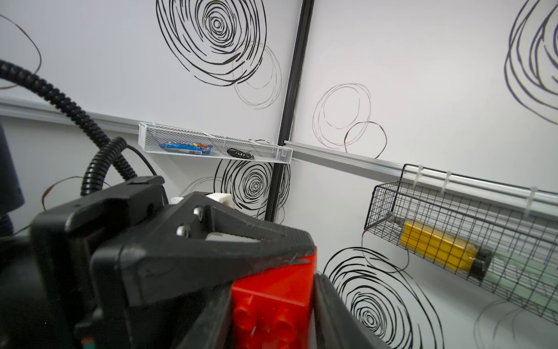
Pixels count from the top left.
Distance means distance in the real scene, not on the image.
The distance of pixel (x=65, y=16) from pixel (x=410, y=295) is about 92 cm.
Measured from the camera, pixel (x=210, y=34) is 52 cm away.
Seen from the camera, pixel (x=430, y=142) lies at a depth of 45 cm.
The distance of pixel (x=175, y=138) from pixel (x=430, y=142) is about 59 cm.
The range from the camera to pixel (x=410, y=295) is 48 cm.
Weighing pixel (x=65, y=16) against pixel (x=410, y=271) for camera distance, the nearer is pixel (x=65, y=16).
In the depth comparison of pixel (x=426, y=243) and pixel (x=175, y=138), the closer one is pixel (x=426, y=243).
